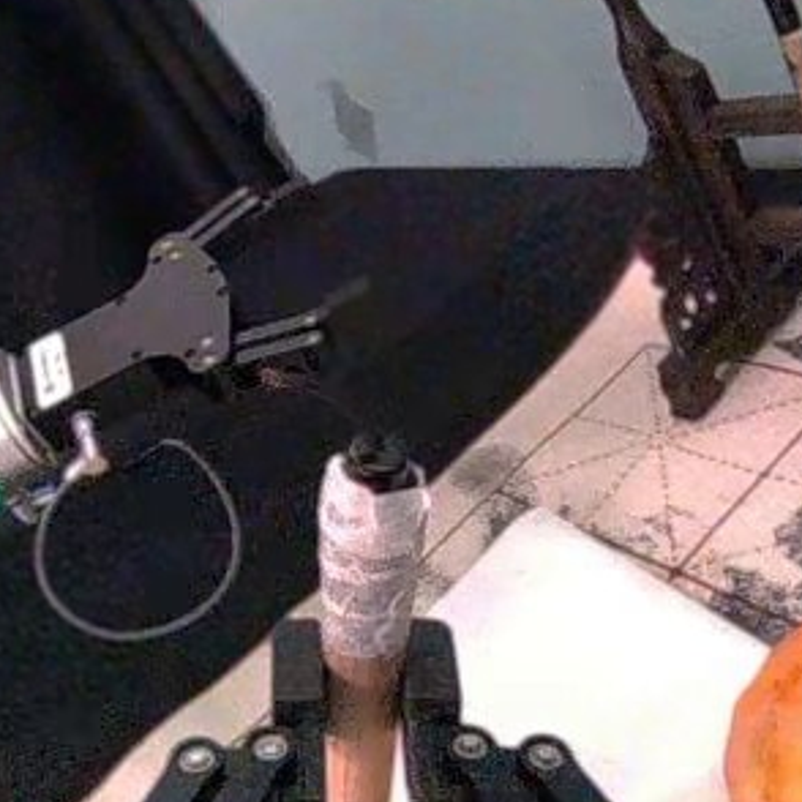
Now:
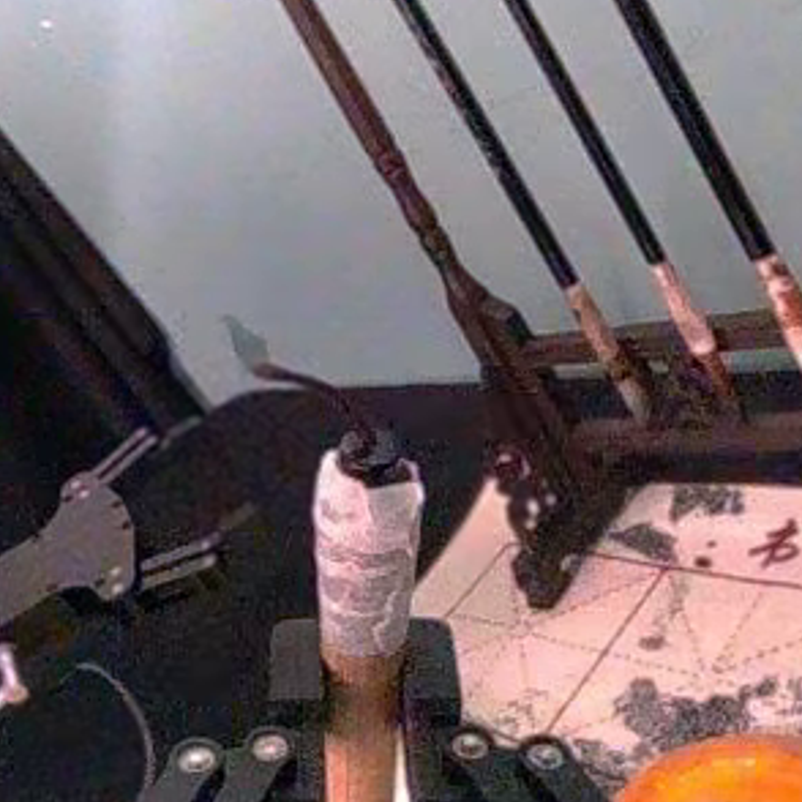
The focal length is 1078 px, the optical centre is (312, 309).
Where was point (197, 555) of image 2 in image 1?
[301, 330]
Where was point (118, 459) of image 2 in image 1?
[214, 220]
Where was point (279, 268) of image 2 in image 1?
[393, 26]
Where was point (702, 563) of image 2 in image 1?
out of view
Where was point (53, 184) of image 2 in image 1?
out of view
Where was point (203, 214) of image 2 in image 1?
out of view
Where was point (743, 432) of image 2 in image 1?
out of view
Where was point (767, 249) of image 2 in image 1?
out of view
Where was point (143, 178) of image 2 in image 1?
out of view
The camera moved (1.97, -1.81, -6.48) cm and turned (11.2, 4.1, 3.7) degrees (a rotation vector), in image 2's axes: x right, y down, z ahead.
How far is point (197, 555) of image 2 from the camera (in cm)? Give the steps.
Match in image 1: (301, 330)
Lens distortion: small
Corrected for the turn = (301, 330) rotated by (-11.2, -4.1, -3.7) degrees = (231, 548)
Parallax in x = 231 - 197 = 34 px
Pixels from centre = 231 - 312 = -81 px
Depth = (focal length * move right - pixels from centre * move ahead) / parallax = (1078 * 1.97 - (-81) * (-6.48)) / 34 = (2123.66 - 524.88) / 34 = 1598.78 / 34 = 47.0 cm
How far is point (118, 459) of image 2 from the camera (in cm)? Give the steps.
Match in image 1: (214, 220)
Lens distortion: small
Corrected for the turn = (214, 220) rotated by (-11.2, -4.1, -3.7) degrees = (136, 441)
Parallax in x = 136 - 118 = 18 px
Pixels from centre = 136 - 312 = -176 px
Depth = (focal length * move right - pixels from centre * move ahead) / parallax = (1078 * 1.97 - (-176) * (-6.48)) / 18 = (2123.66 - 1140.48) / 18 = 983.18 / 18 = 54.6 cm
